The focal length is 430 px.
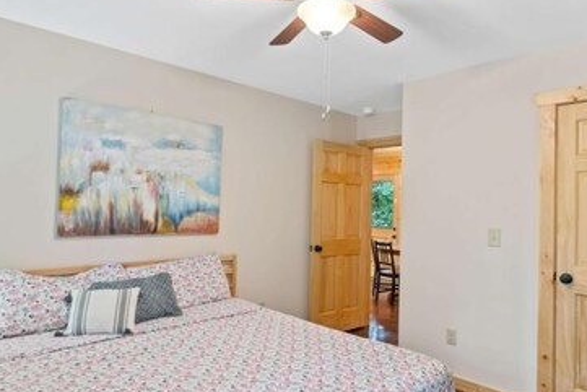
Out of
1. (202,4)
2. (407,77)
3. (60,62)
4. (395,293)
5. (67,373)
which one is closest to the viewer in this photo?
(67,373)

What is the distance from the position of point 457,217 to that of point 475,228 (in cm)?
16

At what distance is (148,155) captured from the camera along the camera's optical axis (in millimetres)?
3265

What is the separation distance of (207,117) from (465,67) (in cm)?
210

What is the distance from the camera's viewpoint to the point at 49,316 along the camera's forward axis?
251 cm

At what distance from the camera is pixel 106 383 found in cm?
184

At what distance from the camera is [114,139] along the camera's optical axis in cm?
310

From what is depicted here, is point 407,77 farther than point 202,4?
Yes

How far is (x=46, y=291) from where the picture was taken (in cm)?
255

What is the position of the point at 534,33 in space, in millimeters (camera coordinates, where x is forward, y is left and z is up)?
(2577, -1467, 988)

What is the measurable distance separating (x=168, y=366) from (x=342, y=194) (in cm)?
293

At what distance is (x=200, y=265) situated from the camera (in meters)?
3.33

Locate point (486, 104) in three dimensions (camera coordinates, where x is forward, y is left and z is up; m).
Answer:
(3.12, -1.42, 0.67)

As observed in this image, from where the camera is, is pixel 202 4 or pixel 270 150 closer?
pixel 202 4

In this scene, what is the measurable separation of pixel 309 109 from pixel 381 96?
762mm

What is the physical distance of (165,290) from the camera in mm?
2877

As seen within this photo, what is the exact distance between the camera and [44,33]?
2.83 metres

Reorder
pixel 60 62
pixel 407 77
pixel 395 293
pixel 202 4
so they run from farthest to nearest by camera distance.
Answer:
pixel 395 293 → pixel 407 77 → pixel 60 62 → pixel 202 4

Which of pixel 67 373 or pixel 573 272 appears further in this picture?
pixel 573 272

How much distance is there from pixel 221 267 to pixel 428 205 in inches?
68.7

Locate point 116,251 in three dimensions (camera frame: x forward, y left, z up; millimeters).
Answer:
(3140, 1277, -402)

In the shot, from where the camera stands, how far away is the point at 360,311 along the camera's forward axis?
15.6ft

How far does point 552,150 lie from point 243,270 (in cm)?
261
